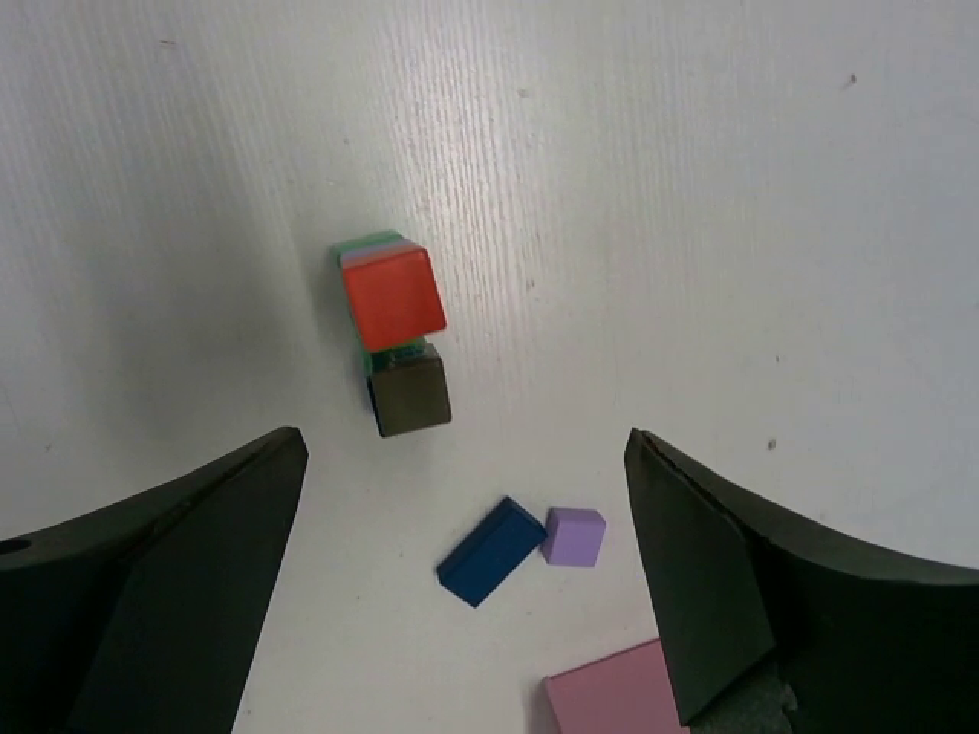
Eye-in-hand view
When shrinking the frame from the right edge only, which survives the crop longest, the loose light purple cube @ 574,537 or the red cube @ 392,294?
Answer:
the red cube
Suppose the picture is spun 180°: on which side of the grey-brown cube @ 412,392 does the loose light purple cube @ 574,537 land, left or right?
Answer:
left
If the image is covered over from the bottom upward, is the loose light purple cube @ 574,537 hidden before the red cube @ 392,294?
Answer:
yes
